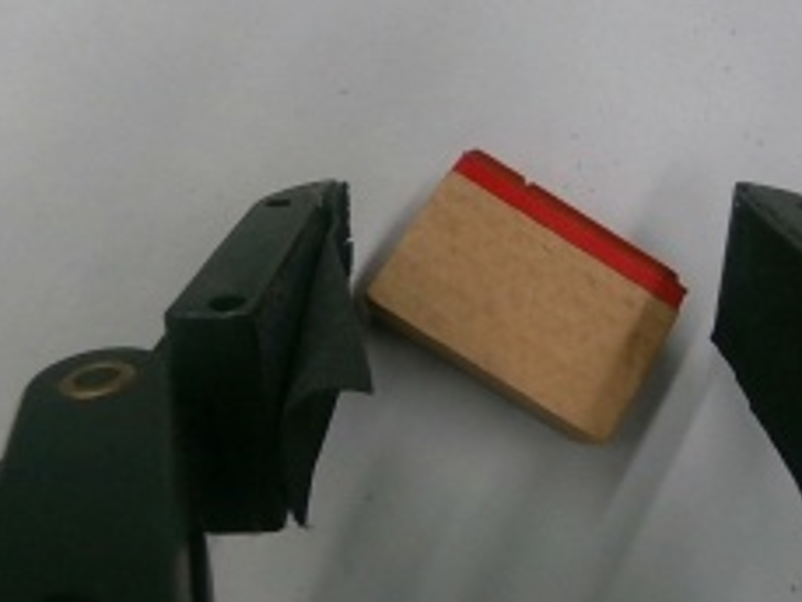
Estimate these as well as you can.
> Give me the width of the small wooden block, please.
~2.4 cm
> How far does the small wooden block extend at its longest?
~3.4 cm
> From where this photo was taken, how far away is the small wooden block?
~9.6 cm
